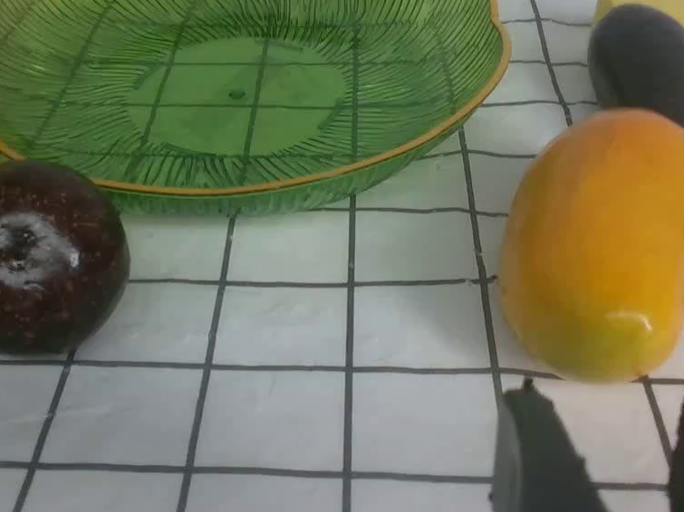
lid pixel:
not in this picture
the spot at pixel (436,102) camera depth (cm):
38.2
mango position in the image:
(602,241)
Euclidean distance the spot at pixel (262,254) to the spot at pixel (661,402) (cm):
14.8
